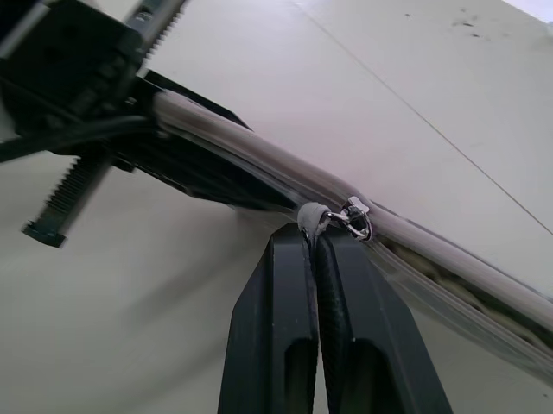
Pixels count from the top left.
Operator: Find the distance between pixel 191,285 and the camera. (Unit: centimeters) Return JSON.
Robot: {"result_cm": 18.0}
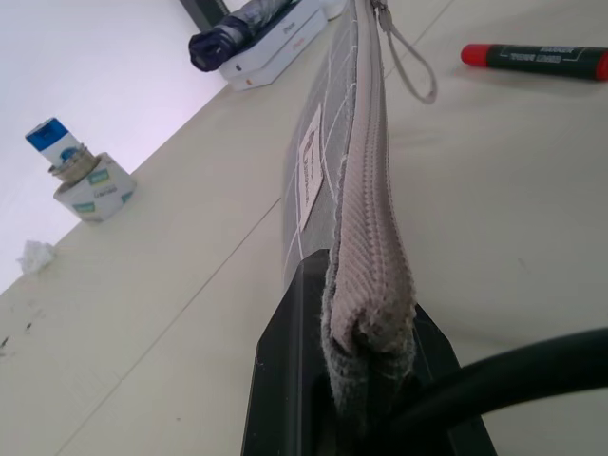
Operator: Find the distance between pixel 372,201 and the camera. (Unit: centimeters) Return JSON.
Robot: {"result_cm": 6.9}
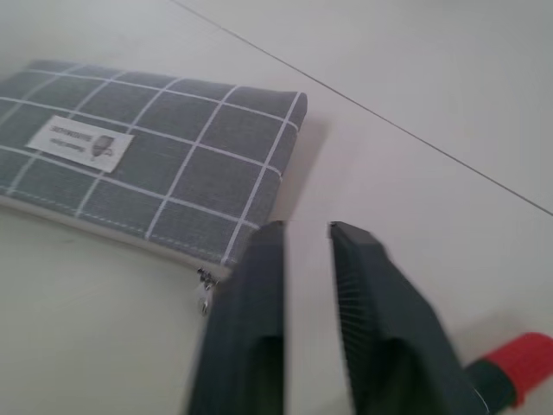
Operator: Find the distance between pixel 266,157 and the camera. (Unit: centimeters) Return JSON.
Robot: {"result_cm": 19.6}
